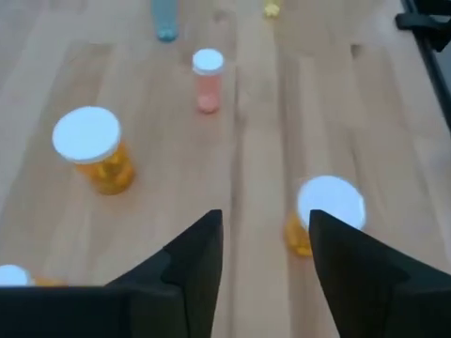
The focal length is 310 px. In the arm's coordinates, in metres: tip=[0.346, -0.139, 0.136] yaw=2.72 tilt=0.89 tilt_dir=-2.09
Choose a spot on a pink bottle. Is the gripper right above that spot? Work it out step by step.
Pink bottle: at (207, 60)
Where the gripper would land: (232, 291)
Gap right in the image: about -0.030 m
Gap up in the image: about 0.174 m
Image right, in the arm's axes = (cos(yaw), sin(yaw)) = (cos(2.72), sin(2.72)) = (-0.912, 0.409)
Image up, in the arm's axes = (-sin(yaw), cos(yaw)) = (-0.409, -0.912)
Move = gap right * image right + gap up * image up = -0.030 * (-0.912, 0.409) + 0.174 * (-0.409, -0.912) = (-0.044, -0.171) m
New position = tip + move = (0.346, -0.139) + (-0.044, -0.171) = (0.302, -0.310) m
Distance to move = sqrt((-0.044)^2 + (-0.171)^2) = 0.177 m
Lined up (within 0.02 m)? 0.177 >= 0.02, so no
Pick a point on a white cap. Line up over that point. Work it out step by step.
White cap: at (85, 135)
Where the gripper would land: (232, 291)
Gap right in the image: about -0.109 m
Gap up in the image: about 0.089 m
Image right, in the arm's axes = (cos(yaw), sin(yaw)) = (cos(2.72), sin(2.72)) = (-0.912, 0.409)
Image up, in the arm's axes = (-sin(yaw), cos(yaw)) = (-0.409, -0.912)
Move = gap right * image right + gap up * image up = -0.109 * (-0.912, 0.409) + 0.089 * (-0.409, -0.912) = (0.063, -0.126) m
New position = tip + move = (0.346, -0.139) + (0.063, -0.126) = (0.409, -0.265) m
Distance to move = sqrt(0.063^2 + (-0.126)^2) = 0.141 m
Lined up before the move (within 0.02 m)? 0.141 >= 0.02, so no
